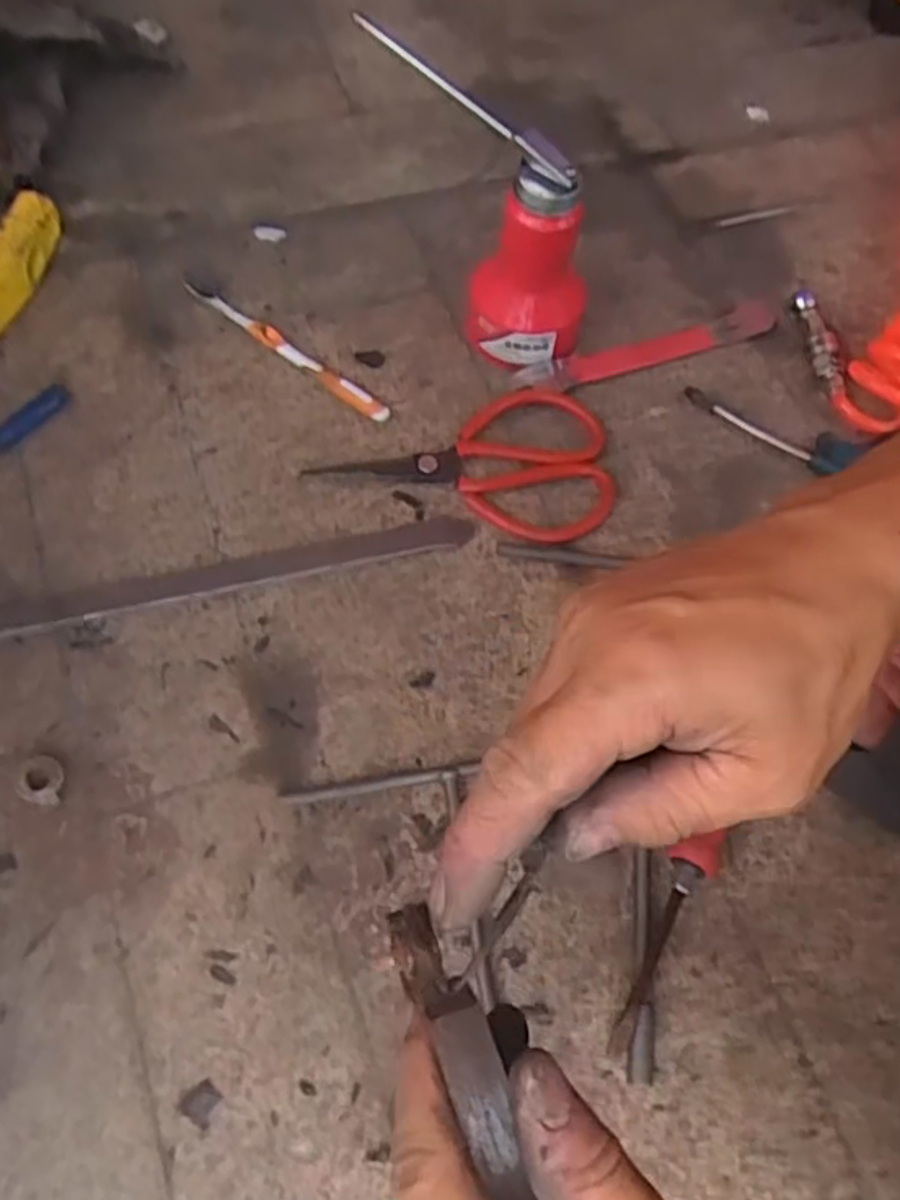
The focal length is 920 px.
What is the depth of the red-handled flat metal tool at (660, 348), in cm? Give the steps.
Edges: (514, 386), (772, 308)
Physical span parallel to the image plane ≈ 18.7 cm
Apparent span = √((772 - 514)² + (386 - 308)²) = 270 px
Depth = focal length · physical span / apparent span = 920 · 18.7 / 270 = 63.7 cm
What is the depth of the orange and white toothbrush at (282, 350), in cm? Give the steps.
Edges: (185, 281), (390, 420)
Physical span parallel to the image plane ≈ 16.4 cm
Apparent span = √((390 - 185)² + (420 - 281)²) = 248 px
Depth = focal length · physical span / apparent span = 920 · 16.4 / 248 = 60.8 cm
